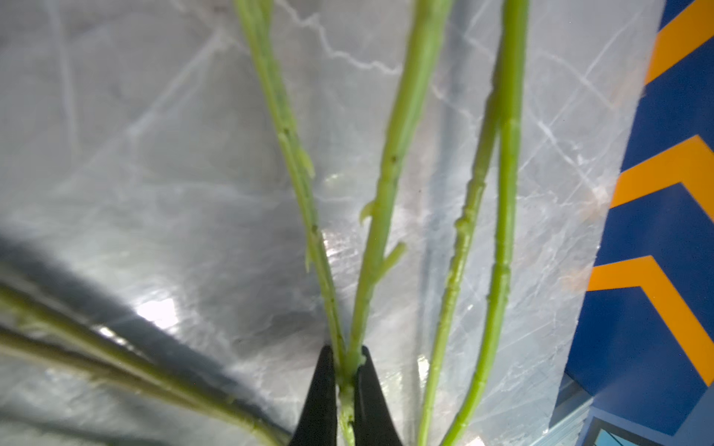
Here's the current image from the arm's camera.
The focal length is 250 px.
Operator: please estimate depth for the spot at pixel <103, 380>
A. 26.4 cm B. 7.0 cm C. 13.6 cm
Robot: B.
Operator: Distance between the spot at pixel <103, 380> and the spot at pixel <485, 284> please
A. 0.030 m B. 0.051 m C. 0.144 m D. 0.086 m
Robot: C.
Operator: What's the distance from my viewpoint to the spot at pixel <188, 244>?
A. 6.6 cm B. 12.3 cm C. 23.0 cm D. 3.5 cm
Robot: A.
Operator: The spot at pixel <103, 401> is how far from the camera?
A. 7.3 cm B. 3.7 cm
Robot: A.
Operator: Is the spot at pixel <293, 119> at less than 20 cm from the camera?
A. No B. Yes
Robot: B.
